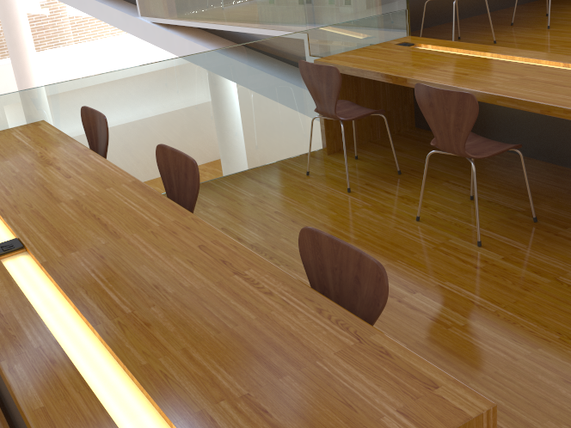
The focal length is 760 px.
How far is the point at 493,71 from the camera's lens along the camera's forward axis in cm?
384

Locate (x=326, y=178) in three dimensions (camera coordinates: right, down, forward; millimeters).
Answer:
(238, -208, 4446)

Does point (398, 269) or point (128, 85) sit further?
point (128, 85)

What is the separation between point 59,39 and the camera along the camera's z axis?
14723mm

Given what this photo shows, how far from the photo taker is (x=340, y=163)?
15.3 ft

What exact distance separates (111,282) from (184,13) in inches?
219

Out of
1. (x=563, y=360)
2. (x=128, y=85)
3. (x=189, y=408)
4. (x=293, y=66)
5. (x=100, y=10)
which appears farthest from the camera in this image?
(x=100, y=10)

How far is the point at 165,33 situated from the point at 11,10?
225 inches

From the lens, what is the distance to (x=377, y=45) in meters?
4.81

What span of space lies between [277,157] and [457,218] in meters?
1.45

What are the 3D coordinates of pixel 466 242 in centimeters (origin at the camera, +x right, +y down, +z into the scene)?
(82, 13, 347)

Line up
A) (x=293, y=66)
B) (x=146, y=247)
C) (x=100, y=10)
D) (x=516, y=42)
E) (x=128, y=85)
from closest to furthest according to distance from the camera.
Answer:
(x=146, y=247), (x=128, y=85), (x=293, y=66), (x=516, y=42), (x=100, y=10)

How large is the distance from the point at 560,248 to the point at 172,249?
6.01 ft

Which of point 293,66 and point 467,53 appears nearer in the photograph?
point 467,53

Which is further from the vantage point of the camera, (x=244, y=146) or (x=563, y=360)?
(x=244, y=146)

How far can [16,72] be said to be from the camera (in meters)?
12.5

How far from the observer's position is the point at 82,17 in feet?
48.7

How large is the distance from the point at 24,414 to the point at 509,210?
273 cm

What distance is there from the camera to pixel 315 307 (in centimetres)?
188

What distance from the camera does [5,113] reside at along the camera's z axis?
396 centimetres

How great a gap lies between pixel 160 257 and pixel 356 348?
79 cm

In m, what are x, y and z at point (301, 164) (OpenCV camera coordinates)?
(0.10, -0.31, 4.72)

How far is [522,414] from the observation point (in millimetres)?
2346
